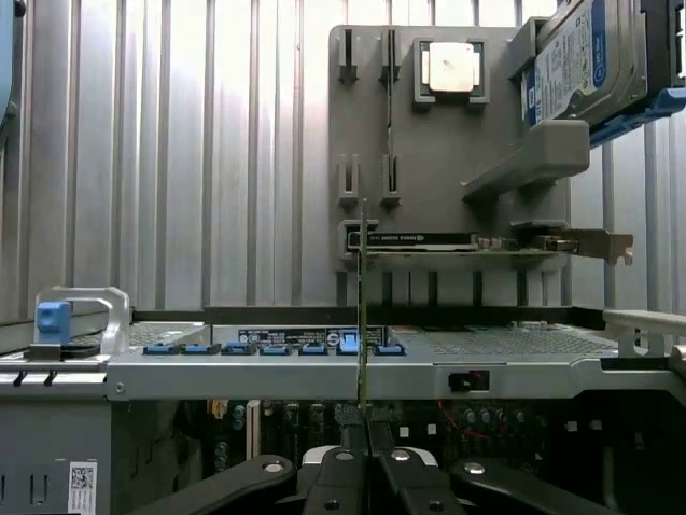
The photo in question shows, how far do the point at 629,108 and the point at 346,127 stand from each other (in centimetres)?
20.8

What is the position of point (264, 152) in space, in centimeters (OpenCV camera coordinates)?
(-6.9, -9.2, 37.4)

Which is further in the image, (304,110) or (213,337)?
(304,110)

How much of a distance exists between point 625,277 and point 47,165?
52.2 centimetres

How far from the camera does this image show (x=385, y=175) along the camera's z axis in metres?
0.35

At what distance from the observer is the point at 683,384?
0.22 metres

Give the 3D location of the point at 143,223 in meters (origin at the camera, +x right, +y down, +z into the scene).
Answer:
(-0.174, -0.030, 0.369)

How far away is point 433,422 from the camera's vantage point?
13.62 inches

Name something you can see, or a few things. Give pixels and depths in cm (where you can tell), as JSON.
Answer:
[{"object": "ram", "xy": [364, 302]}, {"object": "card", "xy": [473, 242], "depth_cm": 29.6}, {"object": "holder", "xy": [430, 161], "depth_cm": 37.0}]

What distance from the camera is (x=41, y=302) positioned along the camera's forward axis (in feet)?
0.75

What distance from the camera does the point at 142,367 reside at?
20.0 centimetres

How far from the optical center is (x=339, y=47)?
35.2 centimetres

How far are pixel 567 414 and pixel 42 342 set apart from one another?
37.5 cm

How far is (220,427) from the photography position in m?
0.35

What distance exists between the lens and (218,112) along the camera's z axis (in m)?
0.38

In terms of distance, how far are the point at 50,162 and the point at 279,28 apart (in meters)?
0.23

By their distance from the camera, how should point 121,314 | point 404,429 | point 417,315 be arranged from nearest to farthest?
point 121,314 → point 404,429 → point 417,315

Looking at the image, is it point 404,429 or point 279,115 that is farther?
point 279,115
